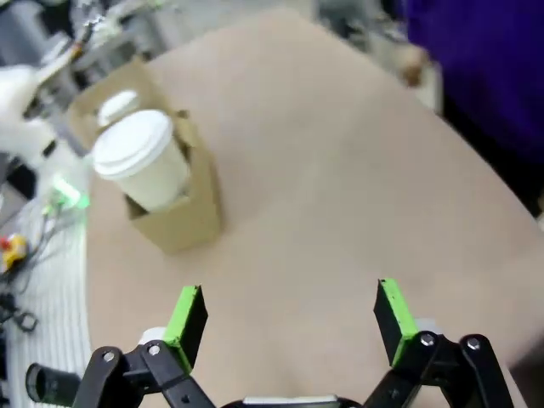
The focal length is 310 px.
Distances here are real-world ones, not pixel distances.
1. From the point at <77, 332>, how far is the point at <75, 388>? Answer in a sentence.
As the crow flies, the point at <77, 332> to the point at <75, 388> is 129 mm.
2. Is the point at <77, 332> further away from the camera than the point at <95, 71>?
no
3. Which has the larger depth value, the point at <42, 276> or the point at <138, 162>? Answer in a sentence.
Between the point at <42, 276> and the point at <138, 162>, the object deeper in the scene is the point at <42, 276>.
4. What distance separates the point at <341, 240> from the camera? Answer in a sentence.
Relative to the camera, the point at <341, 240> sits at a depth of 353 mm.
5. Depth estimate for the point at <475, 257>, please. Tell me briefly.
The point at <475, 257> sits 294 mm from the camera.
